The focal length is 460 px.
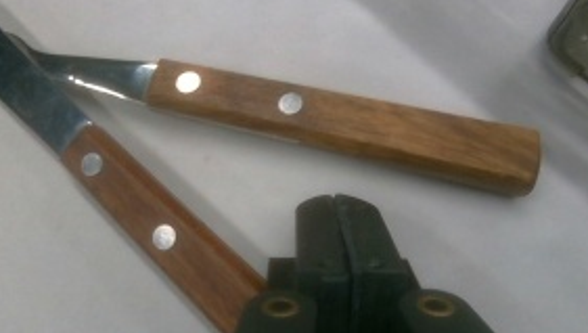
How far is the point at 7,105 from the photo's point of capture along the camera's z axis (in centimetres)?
12.4

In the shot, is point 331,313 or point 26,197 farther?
point 26,197

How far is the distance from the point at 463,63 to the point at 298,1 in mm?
52

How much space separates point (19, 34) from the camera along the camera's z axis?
14.3 cm

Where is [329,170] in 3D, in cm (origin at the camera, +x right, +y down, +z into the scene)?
(0.9, 0.1, 12.0)

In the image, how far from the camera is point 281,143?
0.124m

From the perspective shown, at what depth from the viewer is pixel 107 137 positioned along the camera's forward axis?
116mm

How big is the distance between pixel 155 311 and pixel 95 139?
4.6 cm

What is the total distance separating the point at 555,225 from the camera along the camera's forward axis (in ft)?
0.365

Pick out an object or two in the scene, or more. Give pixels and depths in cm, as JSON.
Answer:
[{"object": "fork", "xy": [310, 107], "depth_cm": 11.4}]

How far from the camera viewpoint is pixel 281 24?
0.453 ft

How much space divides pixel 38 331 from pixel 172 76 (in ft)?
0.237

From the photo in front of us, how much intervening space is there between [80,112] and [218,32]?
4.6 centimetres

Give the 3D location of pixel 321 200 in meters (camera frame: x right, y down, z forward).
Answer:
(0.007, 0.009, 0.115)

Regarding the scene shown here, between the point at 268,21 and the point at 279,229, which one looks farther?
the point at 268,21

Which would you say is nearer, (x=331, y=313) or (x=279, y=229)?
(x=331, y=313)

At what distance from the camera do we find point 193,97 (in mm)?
116

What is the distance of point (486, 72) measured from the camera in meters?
0.128
